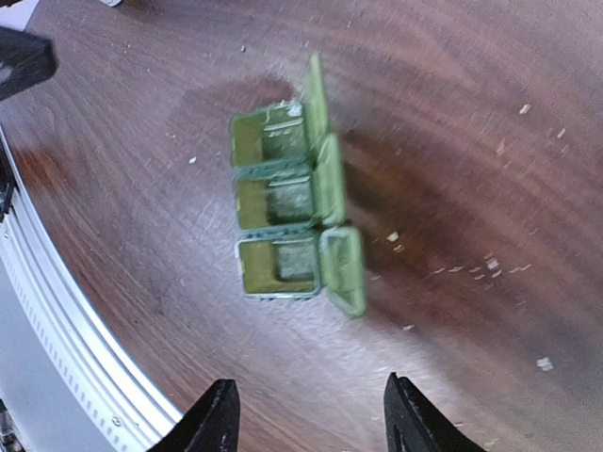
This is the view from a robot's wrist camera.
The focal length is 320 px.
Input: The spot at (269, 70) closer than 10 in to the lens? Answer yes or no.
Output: Yes
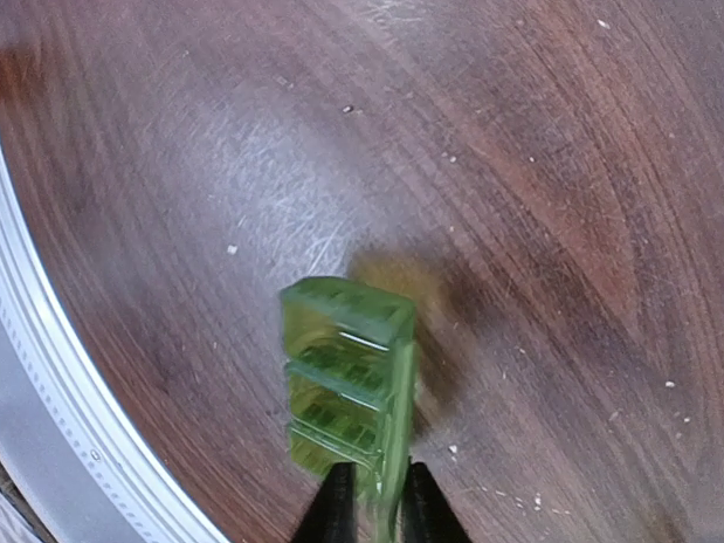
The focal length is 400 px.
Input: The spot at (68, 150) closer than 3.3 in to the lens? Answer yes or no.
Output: No
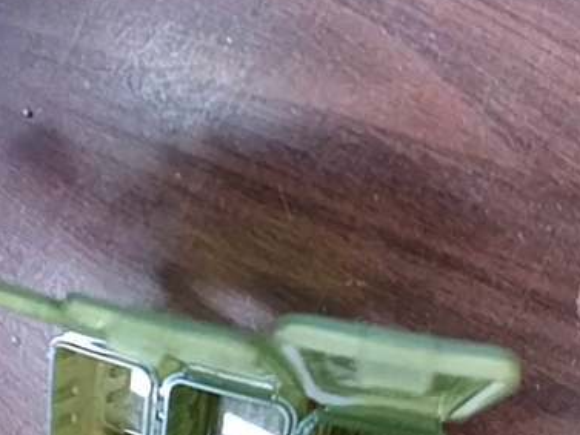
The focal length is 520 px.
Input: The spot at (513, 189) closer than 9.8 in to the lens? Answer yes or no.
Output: Yes
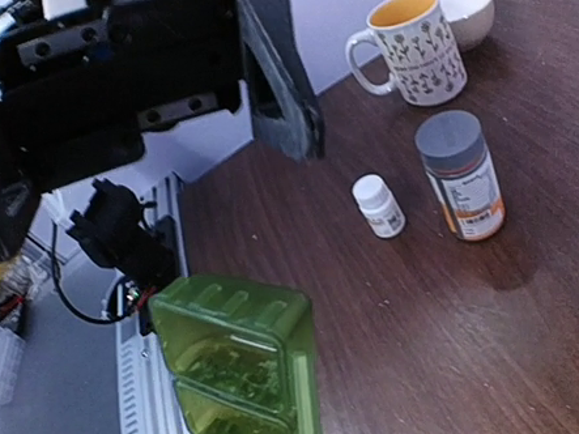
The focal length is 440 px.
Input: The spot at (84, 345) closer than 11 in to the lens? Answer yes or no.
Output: No
